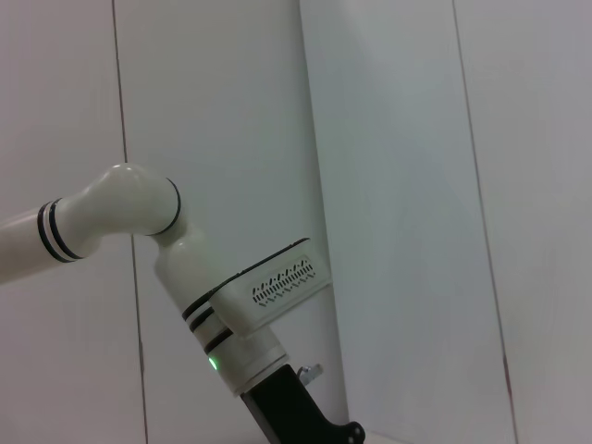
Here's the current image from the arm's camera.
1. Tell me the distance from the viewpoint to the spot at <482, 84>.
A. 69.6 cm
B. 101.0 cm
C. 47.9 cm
A
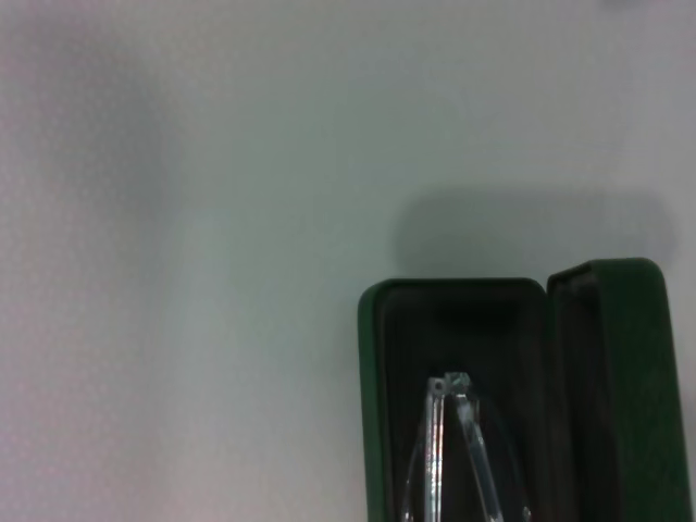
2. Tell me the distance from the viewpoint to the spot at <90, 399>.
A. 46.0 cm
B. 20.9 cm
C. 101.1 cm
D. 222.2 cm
B
